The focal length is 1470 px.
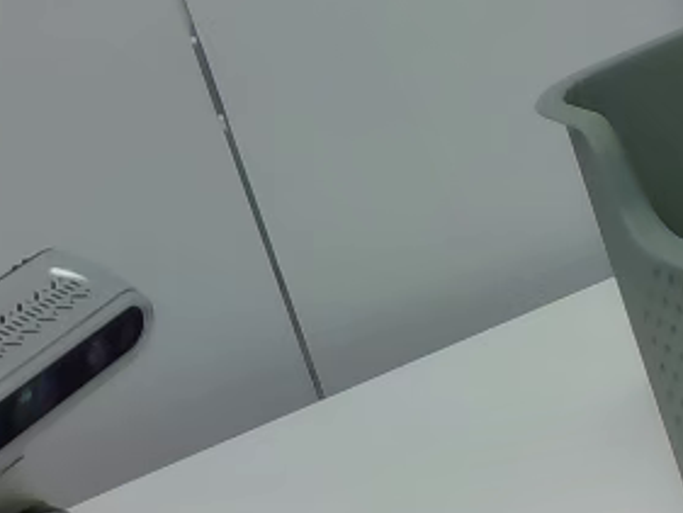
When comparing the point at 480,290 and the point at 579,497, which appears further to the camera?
the point at 480,290

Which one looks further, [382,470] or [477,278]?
[477,278]

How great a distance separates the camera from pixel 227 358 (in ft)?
3.02

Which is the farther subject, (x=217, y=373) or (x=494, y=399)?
(x=217, y=373)

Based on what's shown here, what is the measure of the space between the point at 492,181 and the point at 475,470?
0.26m

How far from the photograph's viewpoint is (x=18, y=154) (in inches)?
34.08

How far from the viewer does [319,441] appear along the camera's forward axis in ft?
2.59

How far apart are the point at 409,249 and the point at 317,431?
0.16 meters

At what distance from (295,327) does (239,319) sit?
36 mm

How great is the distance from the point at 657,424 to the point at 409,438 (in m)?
0.13

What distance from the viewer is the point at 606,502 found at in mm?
633

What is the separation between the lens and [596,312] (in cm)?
83.3

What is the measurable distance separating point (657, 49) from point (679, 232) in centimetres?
6.9

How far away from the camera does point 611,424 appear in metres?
0.70

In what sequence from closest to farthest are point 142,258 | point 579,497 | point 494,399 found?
point 579,497 → point 494,399 → point 142,258

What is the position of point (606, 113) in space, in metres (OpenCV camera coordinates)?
(0.096, -0.052, 0.534)

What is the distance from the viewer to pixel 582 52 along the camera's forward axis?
900mm

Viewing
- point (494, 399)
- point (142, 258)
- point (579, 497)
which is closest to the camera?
point (579, 497)

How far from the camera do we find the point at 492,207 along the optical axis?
3.014 ft

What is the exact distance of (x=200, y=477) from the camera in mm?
797

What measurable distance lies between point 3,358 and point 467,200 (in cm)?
50.8

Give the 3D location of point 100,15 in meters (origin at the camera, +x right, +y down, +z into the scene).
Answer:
(-0.140, -0.140, 0.852)

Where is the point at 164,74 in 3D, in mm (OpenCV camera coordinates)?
(-105, -108, 866)
